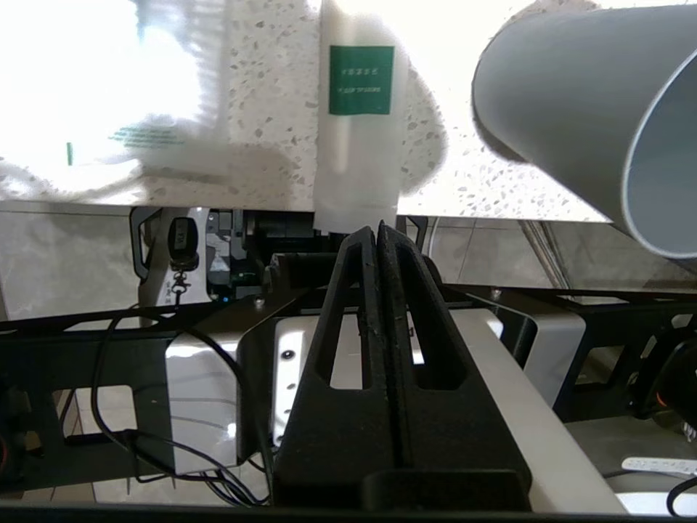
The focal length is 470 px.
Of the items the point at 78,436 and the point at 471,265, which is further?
the point at 471,265

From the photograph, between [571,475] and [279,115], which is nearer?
[279,115]

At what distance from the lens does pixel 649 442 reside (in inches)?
54.83

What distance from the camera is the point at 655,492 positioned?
127.9 centimetres

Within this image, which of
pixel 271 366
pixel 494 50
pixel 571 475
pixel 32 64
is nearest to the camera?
pixel 32 64

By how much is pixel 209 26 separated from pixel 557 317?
14.60 inches

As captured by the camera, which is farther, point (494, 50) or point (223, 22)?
point (494, 50)

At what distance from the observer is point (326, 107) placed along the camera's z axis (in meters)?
0.21

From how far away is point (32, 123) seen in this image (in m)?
0.19

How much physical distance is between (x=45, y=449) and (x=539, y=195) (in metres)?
0.40

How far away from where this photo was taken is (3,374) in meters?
0.32

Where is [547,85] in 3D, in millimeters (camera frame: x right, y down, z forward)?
(72, -64, 173)

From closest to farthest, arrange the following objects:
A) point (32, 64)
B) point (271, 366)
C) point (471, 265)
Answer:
point (32, 64) → point (271, 366) → point (471, 265)

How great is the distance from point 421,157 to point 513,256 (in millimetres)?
1294

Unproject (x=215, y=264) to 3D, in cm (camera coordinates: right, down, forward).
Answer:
(-27.5, 0.5, 97.3)

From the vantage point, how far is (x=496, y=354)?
1.213 feet

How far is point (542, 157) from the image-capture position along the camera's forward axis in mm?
186

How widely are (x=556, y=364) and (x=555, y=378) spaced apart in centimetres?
1.8

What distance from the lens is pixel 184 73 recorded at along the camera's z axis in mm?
195

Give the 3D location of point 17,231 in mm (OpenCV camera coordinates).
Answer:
(-772, -70, 1078)

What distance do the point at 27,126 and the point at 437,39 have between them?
17.9 centimetres

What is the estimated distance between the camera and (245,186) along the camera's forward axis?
0.23 m

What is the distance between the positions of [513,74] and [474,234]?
121.0 cm
